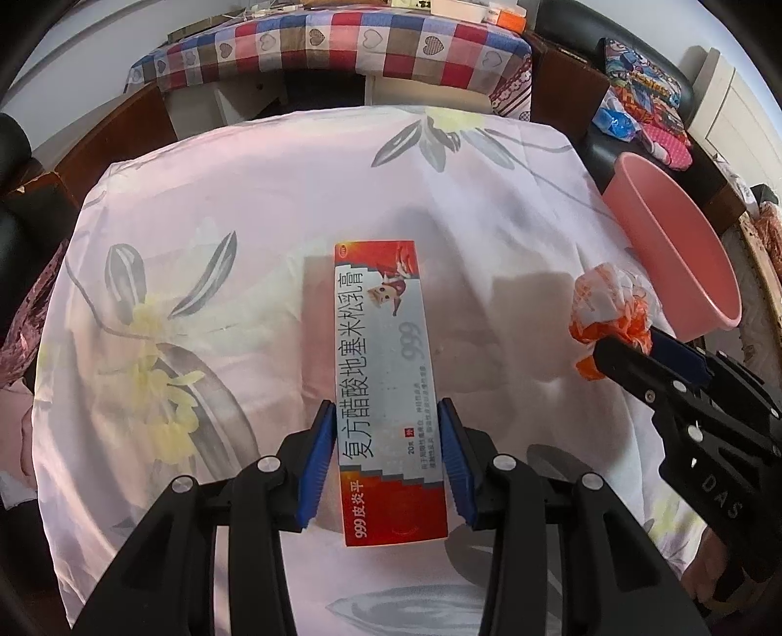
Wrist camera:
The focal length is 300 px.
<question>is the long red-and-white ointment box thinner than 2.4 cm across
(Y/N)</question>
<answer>N</answer>
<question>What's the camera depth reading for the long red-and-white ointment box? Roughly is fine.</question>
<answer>10 cm</answer>
